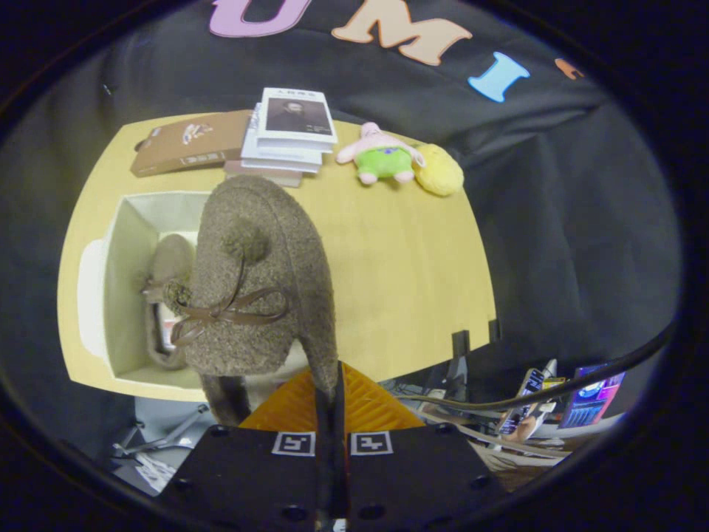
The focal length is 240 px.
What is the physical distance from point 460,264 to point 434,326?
221mm

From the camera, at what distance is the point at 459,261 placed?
638mm

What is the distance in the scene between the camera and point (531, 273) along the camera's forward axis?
0.905 metres

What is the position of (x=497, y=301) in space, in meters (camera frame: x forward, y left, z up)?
(1.095, -0.749, -0.198)

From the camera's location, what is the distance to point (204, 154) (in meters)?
0.377

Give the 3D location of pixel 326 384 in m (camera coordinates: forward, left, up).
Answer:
(0.102, 0.013, -0.065)

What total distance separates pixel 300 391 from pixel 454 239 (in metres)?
0.665

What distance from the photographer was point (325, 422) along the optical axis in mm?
77

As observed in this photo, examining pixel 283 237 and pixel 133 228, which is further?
pixel 133 228

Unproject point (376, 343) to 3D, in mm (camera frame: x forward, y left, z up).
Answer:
(468, -47, -181)

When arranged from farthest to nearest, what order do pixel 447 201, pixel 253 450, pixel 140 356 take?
pixel 447 201 > pixel 140 356 > pixel 253 450

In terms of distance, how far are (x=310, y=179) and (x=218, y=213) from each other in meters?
0.480

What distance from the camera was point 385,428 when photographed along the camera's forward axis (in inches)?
2.80

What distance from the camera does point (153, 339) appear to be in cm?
25.0

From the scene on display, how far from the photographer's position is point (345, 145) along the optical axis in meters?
0.628

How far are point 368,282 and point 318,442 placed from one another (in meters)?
0.450

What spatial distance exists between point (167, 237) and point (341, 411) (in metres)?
0.415

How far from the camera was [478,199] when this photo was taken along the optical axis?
1.136 m

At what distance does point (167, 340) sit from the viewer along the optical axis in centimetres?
28.4

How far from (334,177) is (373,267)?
10.77 inches

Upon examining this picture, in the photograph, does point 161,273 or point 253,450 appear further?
point 161,273

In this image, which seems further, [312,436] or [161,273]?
[161,273]

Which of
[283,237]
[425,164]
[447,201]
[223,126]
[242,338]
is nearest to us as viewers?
[242,338]
